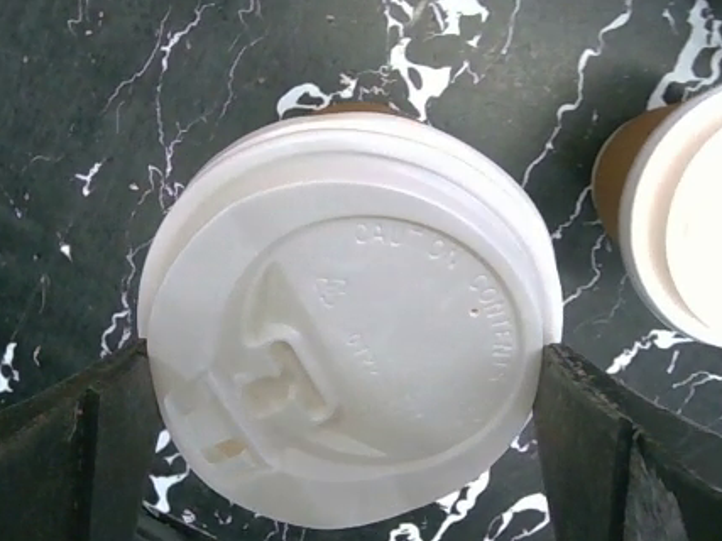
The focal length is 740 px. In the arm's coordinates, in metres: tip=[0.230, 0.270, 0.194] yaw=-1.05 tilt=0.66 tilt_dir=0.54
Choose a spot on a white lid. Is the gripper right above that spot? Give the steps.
White lid: at (350, 293)
Going straight down, the gripper lands at: (346, 357)
Gap right in the image ≈ 0.002 m
Gap up in the image ≈ 0.017 m
Image right, in the arm's axes = (cos(yaw), sin(yaw)) = (cos(-1.05), sin(-1.05)) = (0.498, -0.867)
Image up, in the arm's axes = (-sin(yaw), cos(yaw)) = (0.867, 0.498)
Move = gap right × image right + gap up × image up = 0.002 × (0.498, -0.867) + 0.017 × (0.867, 0.498) = (0.016, 0.007) m
New position = tip + move = (0.230, 0.270) + (0.016, 0.007) = (0.246, 0.277) m
Distance to move = √(0.016² + 0.007²) = 0.017 m
Lined up (within 0.02 m)? 0.017 < 0.02, so yes
